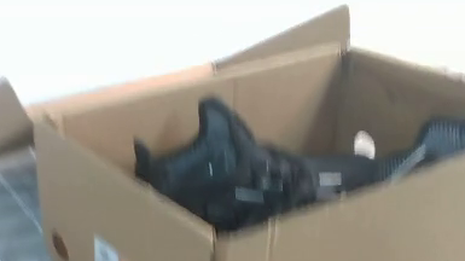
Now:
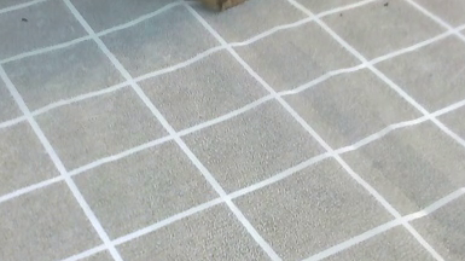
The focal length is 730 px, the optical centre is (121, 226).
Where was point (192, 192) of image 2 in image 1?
out of view
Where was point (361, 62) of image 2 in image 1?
out of view
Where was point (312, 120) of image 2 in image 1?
out of view
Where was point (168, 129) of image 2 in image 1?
out of view
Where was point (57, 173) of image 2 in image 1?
out of view
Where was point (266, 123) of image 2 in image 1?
out of view
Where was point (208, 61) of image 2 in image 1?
out of view
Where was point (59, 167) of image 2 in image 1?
out of view
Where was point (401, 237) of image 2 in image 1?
out of view
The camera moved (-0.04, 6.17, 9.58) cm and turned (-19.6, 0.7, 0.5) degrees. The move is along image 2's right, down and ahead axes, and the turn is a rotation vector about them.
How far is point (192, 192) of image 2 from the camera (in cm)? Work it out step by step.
Match in image 1: out of view, so can't triangulate
Estimated depth ≈ 27.9 cm
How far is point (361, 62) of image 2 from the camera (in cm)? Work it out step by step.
Match in image 1: out of view, so can't triangulate
Estimated depth ≈ 32.6 cm
